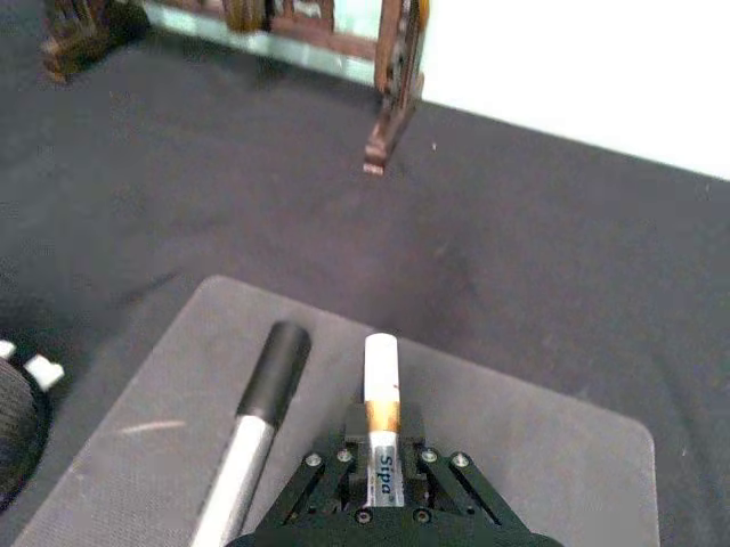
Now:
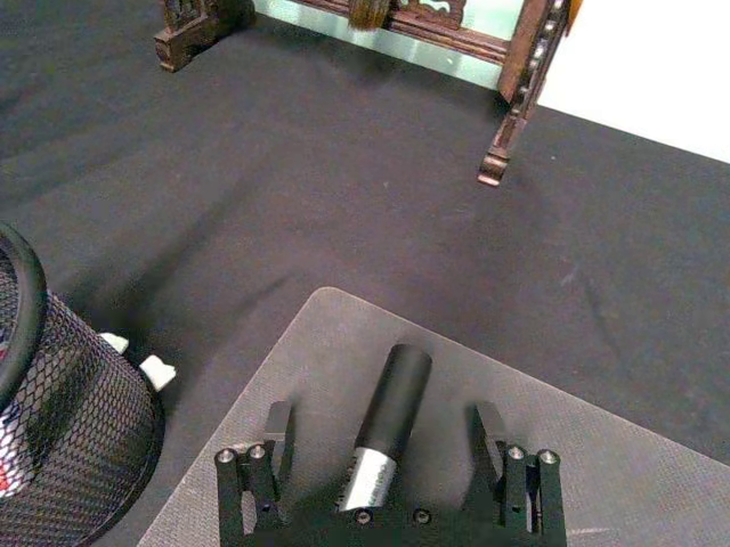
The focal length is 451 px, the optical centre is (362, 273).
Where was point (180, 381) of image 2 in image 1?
[69, 377]
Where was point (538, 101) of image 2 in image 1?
[419, 95]
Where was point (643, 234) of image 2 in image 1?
[511, 207]
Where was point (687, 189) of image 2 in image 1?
[550, 166]
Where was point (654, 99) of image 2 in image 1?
[516, 88]
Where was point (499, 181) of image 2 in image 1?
[382, 169]
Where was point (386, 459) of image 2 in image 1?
[263, 424]
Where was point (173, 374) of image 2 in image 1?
[61, 372]
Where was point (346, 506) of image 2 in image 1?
[222, 469]
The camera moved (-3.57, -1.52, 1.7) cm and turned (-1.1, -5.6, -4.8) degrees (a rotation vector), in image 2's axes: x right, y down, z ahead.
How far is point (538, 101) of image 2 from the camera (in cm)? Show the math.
Match in image 1: (419, 95)
Lens distortion: small
Corrected for the turn = (419, 95) rotated by (1.1, 5.6, 4.8) degrees = (481, 89)
Parallax in x = 481 - 538 = -57 px
Pixels from centre = 481 - 362 = 119 px
Depth = (focal length · move right - pixels from centre · move ahead) / parallax = (451 · (-3.57) - 119 · 1.7) / (-57) = (-1610.07 - 202.3) / (-57) = -1812.37 / (-57) = 31.8 cm
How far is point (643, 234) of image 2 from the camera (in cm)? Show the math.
Match in image 1: (511, 207)
Lens distortion: small
Corrected for the turn = (511, 207) rotated by (1.1, 5.6, 4.8) degrees = (568, 211)
Parallax in x = 568 - 643 = -75 px
Pixels from centre = 568 - 362 = 206 px
Depth = (focal length · move right - pixels from centre · move ahead) / parallax = (451 · (-3.57) - 206 · 1.7) / (-75) = (-1610.07 - 350.2) / (-75) = -1960.27 / (-75) = 26.1 cm
